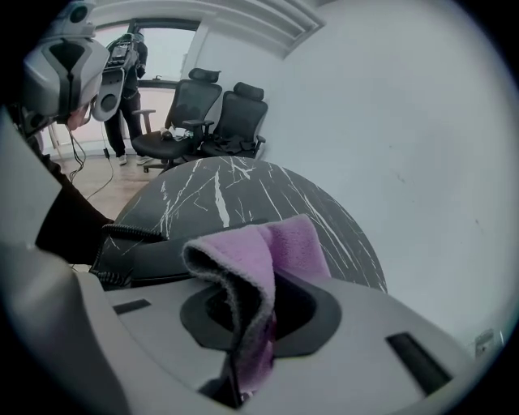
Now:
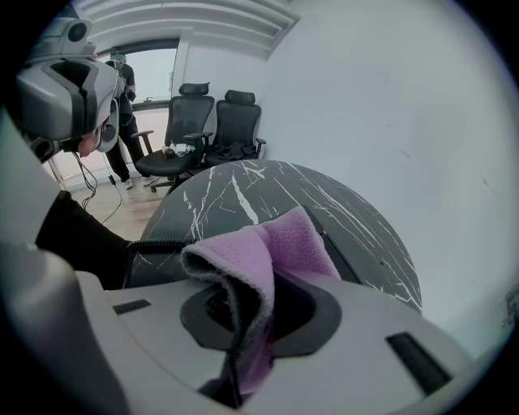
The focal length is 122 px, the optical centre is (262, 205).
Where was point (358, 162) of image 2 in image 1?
[351, 178]
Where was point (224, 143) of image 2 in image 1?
[224, 135]
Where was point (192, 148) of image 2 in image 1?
[191, 134]
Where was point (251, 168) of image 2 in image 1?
[239, 166]
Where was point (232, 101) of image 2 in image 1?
[240, 94]
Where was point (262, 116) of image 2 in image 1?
[267, 114]
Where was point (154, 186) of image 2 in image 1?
[147, 166]
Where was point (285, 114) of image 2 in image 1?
[289, 116]
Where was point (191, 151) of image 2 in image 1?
[189, 138]
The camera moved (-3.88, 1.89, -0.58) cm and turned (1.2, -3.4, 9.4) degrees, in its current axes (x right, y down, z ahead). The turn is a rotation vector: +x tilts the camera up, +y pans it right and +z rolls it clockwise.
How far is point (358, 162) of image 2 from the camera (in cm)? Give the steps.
In image 1: (351, 178)
Lens distortion: too large to triangulate
Depth: about 51.6 cm
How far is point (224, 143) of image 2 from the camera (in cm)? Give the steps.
In image 1: (224, 135)
Lens distortion: too large to triangulate
Depth: about 127.1 cm
